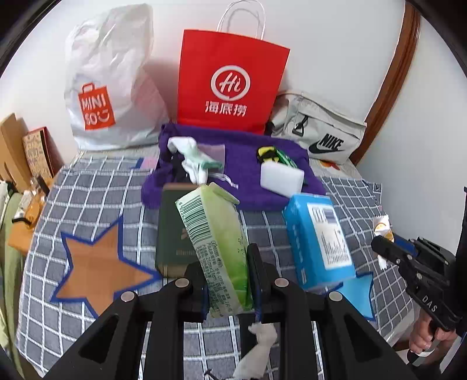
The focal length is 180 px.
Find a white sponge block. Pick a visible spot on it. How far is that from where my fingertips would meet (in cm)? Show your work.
Where the fingertips would meet: at (230, 250), depth ≈ 13.1 cm
White sponge block: at (281, 175), depth ≈ 31.6 cm
Forward = object depth − fingertip depth = 31.6 − 13.1 = 18.5 cm
Right of the fingertips ≈ 9.4 cm
Down from the fingertips ≈ -8.6 cm
Straight-line distance = √(forward² + right² + down²) = √(18.5² + 9.4² + (-8.6)²) = 22.5 cm
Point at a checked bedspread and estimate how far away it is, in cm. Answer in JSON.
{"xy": [87, 190], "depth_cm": 26.7}
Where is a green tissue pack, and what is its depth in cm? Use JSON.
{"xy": [216, 230], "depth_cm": 9.1}
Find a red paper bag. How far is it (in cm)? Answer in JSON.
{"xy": [230, 81], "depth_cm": 32.1}
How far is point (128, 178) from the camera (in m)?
0.307
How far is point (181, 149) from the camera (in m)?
0.321
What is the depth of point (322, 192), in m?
0.341
